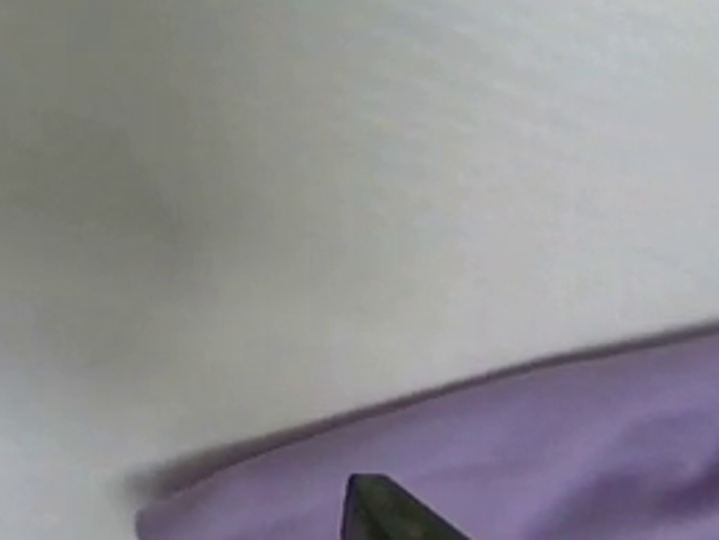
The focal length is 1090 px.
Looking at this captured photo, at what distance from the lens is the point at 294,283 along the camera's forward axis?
197 millimetres

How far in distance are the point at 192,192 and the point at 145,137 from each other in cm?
1.3

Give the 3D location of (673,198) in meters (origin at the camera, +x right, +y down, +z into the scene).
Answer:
(0.050, -0.011, 0.191)

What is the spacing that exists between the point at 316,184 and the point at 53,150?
44mm

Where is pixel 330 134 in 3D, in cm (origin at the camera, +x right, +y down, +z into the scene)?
(-0.5, -2.1, 17.8)

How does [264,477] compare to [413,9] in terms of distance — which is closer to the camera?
[413,9]

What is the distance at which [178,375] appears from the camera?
0.686 ft

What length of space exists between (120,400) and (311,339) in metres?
0.041

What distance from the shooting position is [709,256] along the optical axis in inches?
7.82

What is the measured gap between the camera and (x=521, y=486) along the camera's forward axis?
0.751 ft

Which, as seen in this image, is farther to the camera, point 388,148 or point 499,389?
point 499,389

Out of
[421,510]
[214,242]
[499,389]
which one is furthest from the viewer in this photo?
[499,389]

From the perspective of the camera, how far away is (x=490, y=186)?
0.187 metres

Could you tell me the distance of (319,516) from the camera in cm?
22.5

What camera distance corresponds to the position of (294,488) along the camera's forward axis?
0.736ft

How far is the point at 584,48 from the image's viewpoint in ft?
0.567

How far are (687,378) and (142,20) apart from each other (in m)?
0.119

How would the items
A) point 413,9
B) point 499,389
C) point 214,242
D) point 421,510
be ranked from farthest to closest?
point 499,389 → point 214,242 → point 413,9 → point 421,510

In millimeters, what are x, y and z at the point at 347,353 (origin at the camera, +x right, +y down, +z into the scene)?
(-3, 16, 208)

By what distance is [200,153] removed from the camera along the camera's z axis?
17.8 cm

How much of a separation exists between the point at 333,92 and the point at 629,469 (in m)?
0.101

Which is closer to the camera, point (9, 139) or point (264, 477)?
point (9, 139)

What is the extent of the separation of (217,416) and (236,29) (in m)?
0.084
